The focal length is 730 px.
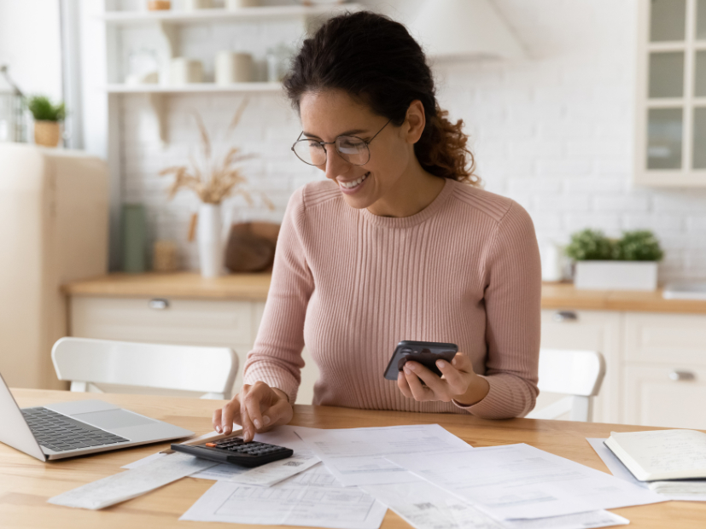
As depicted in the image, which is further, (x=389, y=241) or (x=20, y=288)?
(x=20, y=288)

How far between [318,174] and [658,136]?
1.46m

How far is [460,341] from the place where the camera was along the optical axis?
1.46 meters

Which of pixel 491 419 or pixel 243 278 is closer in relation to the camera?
pixel 491 419

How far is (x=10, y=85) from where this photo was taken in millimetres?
2958

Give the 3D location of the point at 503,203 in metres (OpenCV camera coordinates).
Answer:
(0.30, -0.12, 1.49)

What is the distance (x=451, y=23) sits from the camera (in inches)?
114

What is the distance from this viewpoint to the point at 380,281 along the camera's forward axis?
1.51 metres

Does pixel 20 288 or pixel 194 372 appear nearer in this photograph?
pixel 194 372

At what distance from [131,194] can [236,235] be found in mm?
621

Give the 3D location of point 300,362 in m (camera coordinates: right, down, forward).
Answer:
(-0.11, 0.21, 1.57)

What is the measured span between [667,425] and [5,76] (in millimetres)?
2884

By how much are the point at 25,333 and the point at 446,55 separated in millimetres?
2020

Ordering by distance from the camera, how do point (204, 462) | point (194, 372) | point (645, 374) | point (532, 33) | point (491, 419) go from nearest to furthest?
point (204, 462) → point (491, 419) → point (194, 372) → point (645, 374) → point (532, 33)

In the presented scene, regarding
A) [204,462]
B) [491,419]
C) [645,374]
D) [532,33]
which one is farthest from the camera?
[532,33]

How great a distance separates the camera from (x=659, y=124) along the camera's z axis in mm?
2813

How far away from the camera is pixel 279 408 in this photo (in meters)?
1.25

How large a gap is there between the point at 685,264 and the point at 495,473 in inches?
94.1

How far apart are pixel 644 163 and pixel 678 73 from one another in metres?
0.35

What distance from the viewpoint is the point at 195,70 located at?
128 inches

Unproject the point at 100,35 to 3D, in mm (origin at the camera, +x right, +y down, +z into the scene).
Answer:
(-1182, -1072, 3415)

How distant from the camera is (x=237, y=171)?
336 centimetres

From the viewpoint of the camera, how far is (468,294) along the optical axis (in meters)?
1.47
